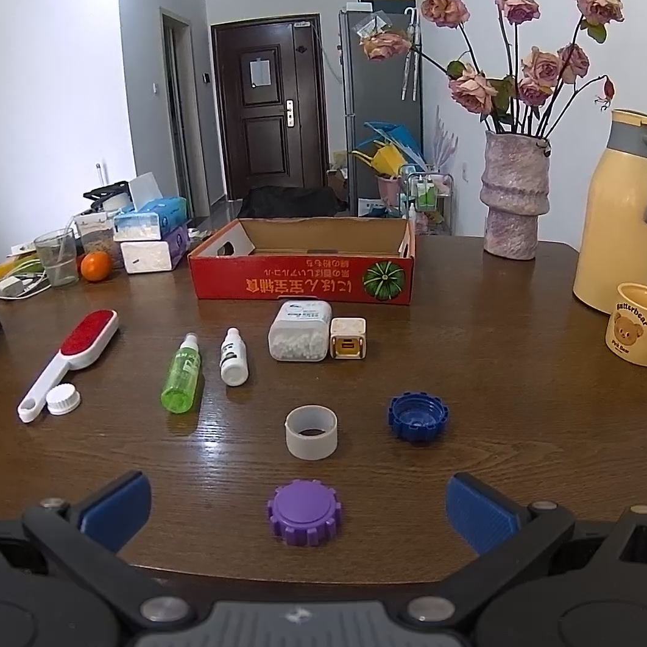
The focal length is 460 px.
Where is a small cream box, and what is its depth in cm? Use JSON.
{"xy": [348, 337], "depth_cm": 49.7}
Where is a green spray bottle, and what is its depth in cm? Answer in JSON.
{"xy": [182, 374], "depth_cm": 45.4}
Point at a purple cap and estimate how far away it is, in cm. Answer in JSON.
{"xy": [306, 512], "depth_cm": 31.2}
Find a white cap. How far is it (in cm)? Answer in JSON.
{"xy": [63, 400], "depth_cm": 45.2}
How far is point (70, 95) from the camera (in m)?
2.429
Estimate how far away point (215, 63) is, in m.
4.110
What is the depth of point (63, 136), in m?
2.596
